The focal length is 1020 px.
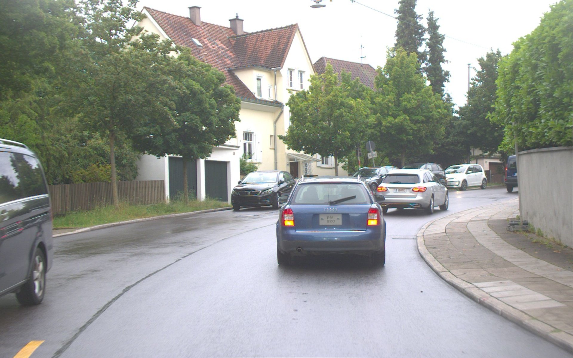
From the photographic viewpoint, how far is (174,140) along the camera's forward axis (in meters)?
36.9

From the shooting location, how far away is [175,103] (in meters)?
32.0

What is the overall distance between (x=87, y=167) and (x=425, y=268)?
24.0m

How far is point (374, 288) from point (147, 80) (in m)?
20.6

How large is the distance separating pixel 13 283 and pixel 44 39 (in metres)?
11.3

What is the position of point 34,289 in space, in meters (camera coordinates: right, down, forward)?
(-2.80, 1.28, 11.46)

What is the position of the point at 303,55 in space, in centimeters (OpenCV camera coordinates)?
(108, -685, 5877)

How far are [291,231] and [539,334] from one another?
622 cm

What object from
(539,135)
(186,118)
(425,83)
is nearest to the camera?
(539,135)

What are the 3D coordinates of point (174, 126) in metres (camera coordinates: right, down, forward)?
(-3.68, -1.61, 34.24)

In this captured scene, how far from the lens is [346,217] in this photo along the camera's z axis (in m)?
15.1

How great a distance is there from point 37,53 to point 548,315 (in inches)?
539

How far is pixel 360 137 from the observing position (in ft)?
168

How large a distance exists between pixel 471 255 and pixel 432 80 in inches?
1655

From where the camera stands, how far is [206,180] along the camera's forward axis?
46921 millimetres

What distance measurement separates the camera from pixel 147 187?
138ft

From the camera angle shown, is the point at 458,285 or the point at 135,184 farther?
the point at 135,184

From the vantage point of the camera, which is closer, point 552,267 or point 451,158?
point 552,267

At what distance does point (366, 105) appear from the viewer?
51.2m

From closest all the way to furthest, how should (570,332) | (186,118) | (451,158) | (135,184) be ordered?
(570,332) < (186,118) < (135,184) < (451,158)

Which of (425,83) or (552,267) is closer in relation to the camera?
(552,267)

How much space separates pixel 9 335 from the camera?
9.68 meters

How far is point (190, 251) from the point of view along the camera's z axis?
19615mm
